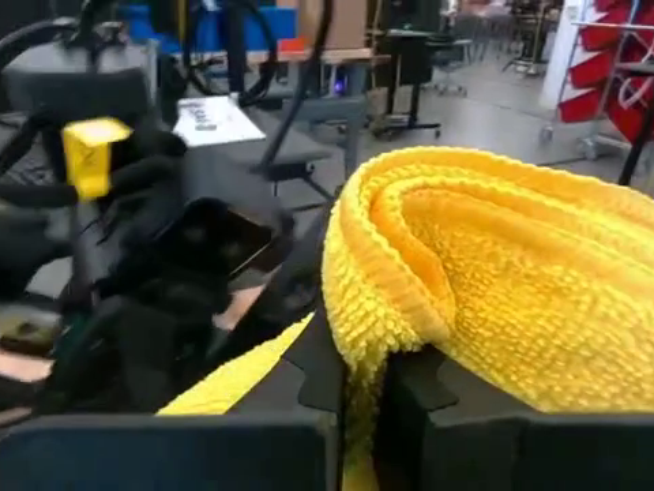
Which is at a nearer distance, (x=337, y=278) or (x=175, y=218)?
(x=337, y=278)

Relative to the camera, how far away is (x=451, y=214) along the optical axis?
0.10 meters

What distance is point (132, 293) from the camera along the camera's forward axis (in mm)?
163

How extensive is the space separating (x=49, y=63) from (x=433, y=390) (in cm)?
20.2

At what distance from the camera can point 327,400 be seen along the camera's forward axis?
60 millimetres

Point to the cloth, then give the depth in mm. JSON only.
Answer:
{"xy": [372, 343], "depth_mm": 73}

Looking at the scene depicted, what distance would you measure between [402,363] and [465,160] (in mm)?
58

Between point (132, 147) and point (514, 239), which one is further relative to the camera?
point (132, 147)

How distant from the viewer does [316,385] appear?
64 mm

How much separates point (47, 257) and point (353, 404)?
126mm

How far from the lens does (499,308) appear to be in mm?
86

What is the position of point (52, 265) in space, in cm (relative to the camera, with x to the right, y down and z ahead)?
(-9.7, 0.7, 15.3)

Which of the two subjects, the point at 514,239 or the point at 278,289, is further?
the point at 278,289

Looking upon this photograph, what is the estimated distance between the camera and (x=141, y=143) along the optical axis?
17.8cm

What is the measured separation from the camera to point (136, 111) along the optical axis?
18.9cm

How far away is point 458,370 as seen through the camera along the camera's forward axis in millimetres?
70

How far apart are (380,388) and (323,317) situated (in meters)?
0.02

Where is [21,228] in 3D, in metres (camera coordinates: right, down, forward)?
(-0.102, -0.006, 0.144)
